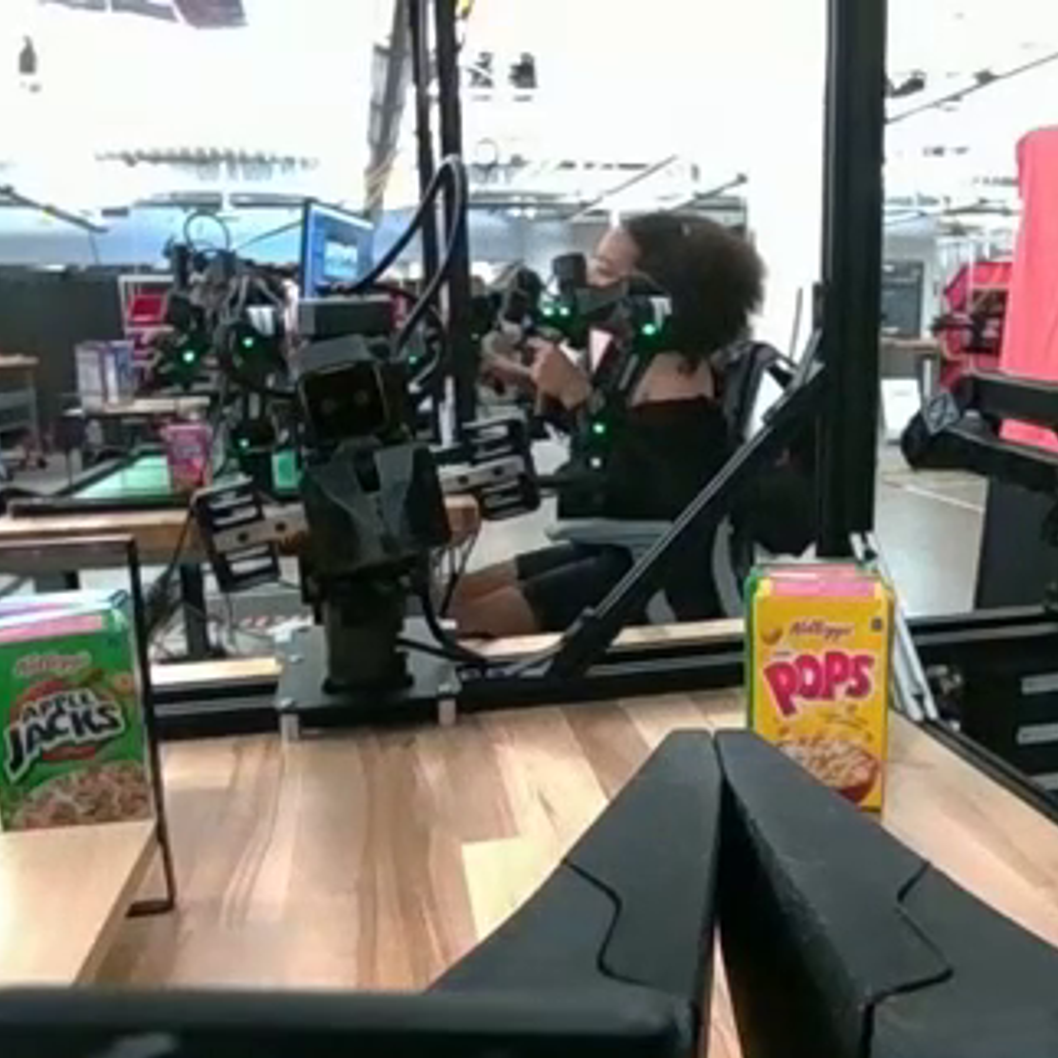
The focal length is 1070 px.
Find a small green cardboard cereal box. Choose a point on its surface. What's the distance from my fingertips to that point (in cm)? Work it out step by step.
Where the fingertips would meet: at (723, 783), depth: about 11.0 cm
Small green cardboard cereal box: at (54, 660), depth: about 48.1 cm
Forward = object depth - fingertip depth = 48.1 - 11.0 = 37.1 cm
Right of the fingertips: about -27.1 cm
Down from the fingertips: about 0.9 cm
Straight-line distance = sqrt(forward^2 + right^2 + down^2) = sqrt(37.1^2 + (-27.1)^2 + 0.9^2) = 46.0 cm
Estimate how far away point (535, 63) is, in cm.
426.6
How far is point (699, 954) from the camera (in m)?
0.063
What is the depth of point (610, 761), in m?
0.673
